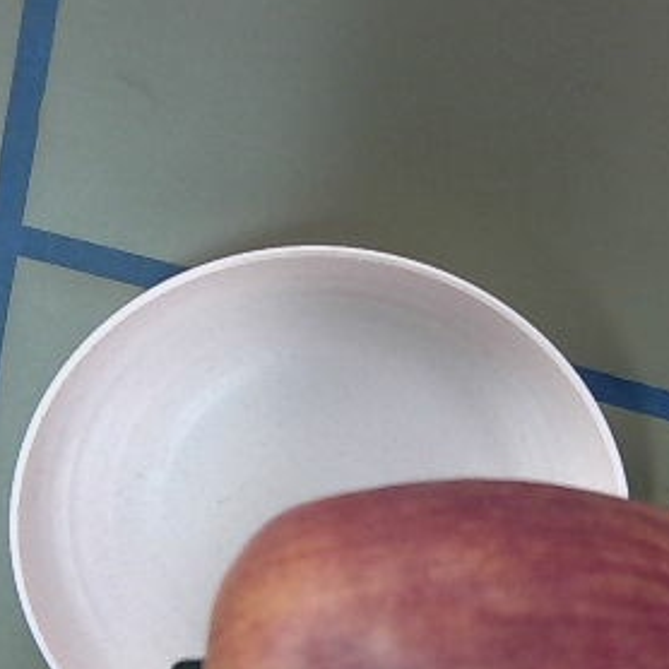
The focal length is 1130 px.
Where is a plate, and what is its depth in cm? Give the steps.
Pixel: (285, 376)
Endpoints: (18, 585), (523, 321)
Size in the image = sqrt((523 - 18)^2 + (585 - 321)^2) = 570 px
True size ≈ 17.9 cm
Depth = focal length * true size / size in the image = 1130 * 17.9 / 570 = 35.5 cm
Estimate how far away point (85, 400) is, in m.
0.348
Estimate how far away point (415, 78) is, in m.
0.338
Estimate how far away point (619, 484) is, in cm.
34.7
